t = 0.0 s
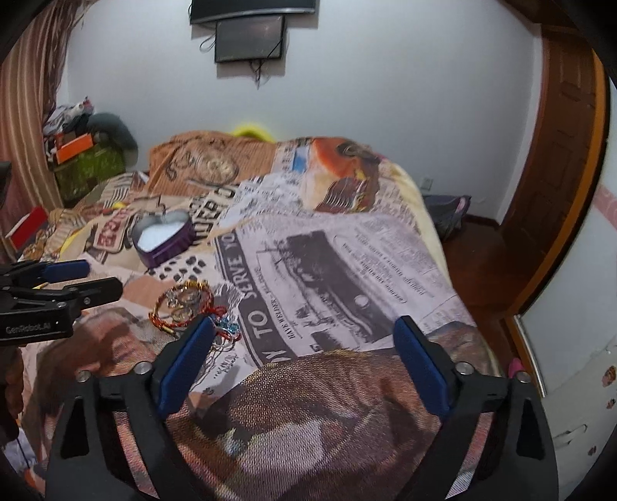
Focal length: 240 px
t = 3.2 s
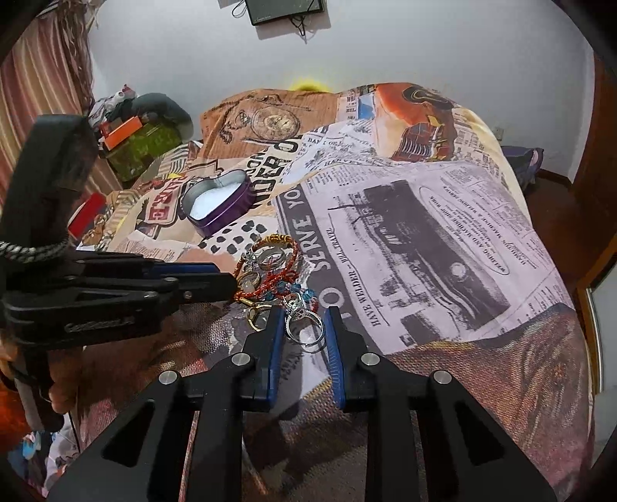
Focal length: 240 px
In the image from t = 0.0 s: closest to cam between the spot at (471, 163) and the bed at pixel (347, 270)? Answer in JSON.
{"value": "bed at pixel (347, 270)"}
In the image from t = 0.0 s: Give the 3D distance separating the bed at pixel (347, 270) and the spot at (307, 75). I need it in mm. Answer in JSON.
{"value_mm": 1323}
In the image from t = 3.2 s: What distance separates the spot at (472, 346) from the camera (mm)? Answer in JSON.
{"value_mm": 105}
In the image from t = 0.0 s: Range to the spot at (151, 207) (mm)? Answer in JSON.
{"value_mm": 521}
